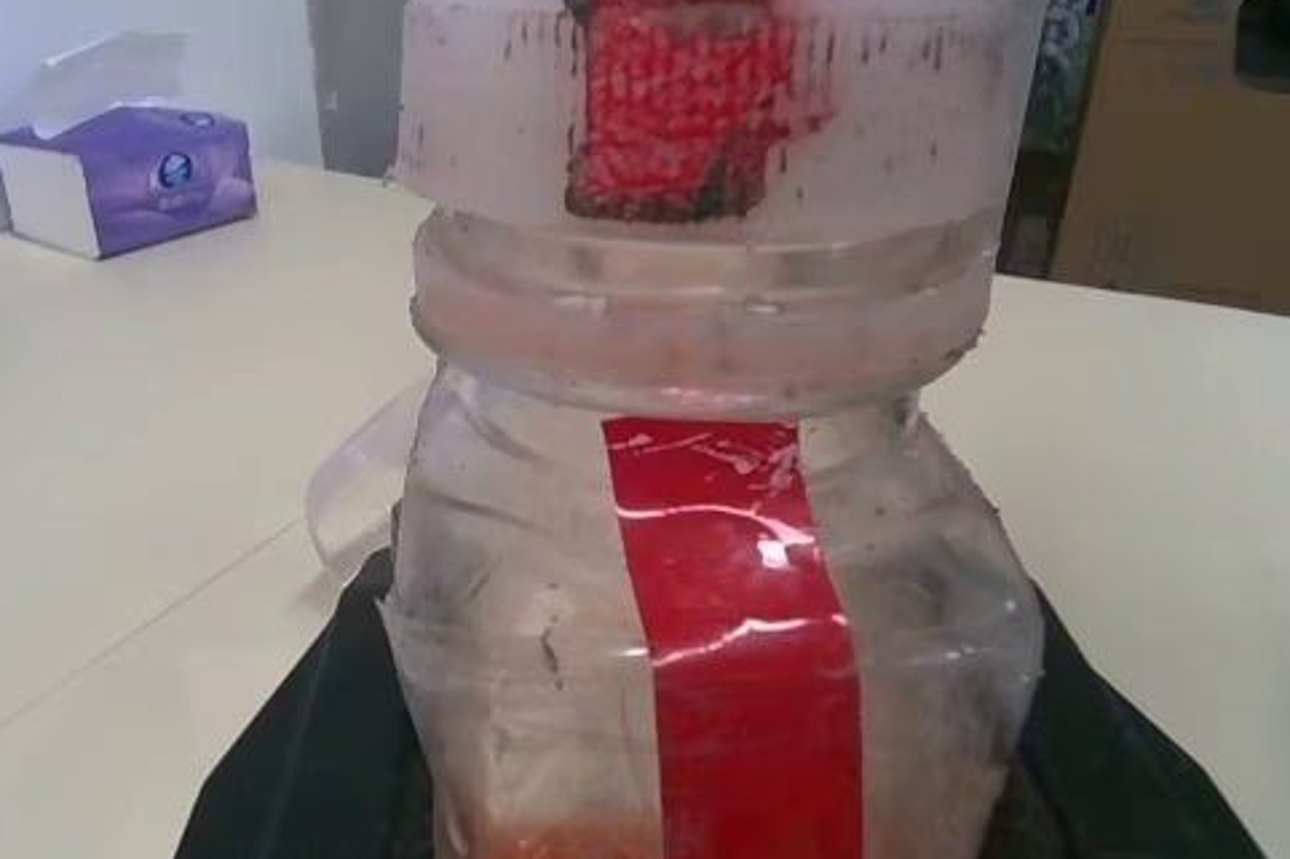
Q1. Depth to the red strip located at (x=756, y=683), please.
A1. Roughly 0.058 meters.

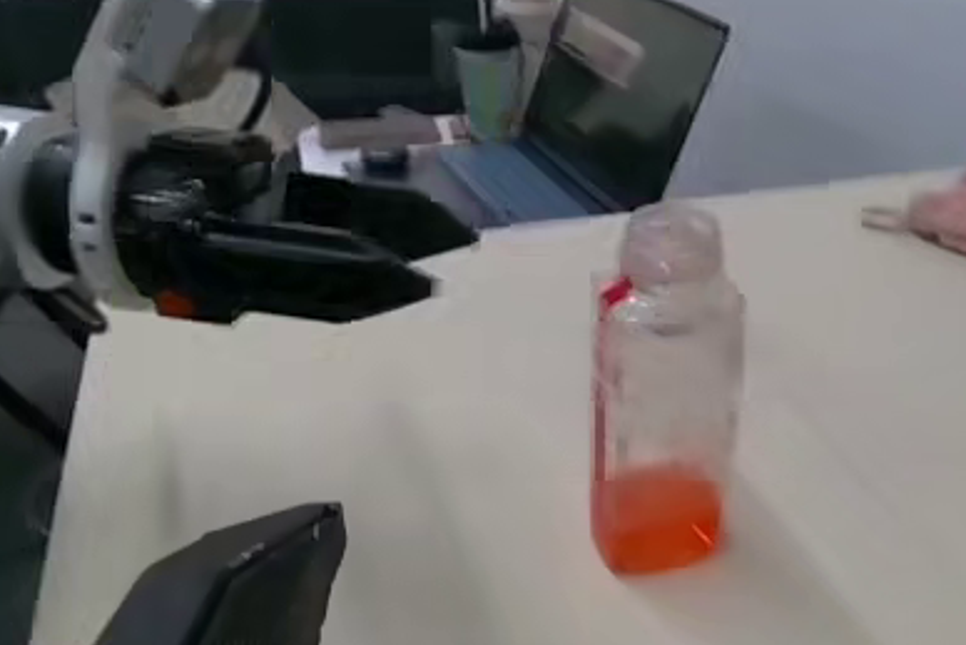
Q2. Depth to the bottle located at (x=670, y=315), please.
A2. Roughly 0.353 meters.

